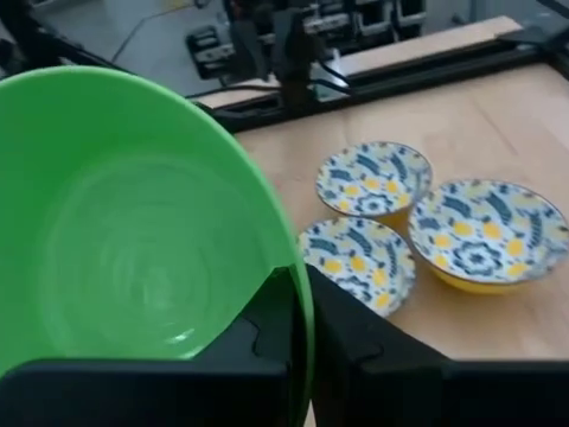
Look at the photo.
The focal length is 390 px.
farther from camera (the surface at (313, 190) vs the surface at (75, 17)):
the surface at (75, 17)
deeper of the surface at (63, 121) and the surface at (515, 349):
the surface at (515, 349)
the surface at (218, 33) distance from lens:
42.2cm
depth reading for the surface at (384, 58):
74.0cm
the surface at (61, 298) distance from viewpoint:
13.9cm
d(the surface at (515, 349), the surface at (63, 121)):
35.9cm
